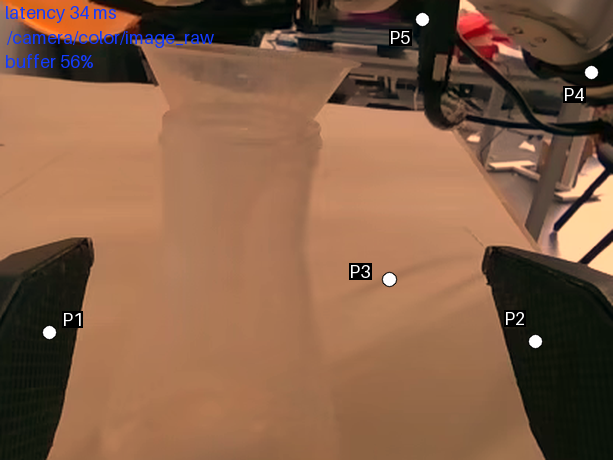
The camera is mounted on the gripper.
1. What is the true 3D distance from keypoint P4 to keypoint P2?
Approx. 0.272 m
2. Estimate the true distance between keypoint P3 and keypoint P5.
Approx. 0.176 m
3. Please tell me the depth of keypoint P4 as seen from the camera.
Approx. 0.315 m
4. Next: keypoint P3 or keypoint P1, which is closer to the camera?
Keypoint P1
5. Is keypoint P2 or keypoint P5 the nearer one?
Keypoint P2
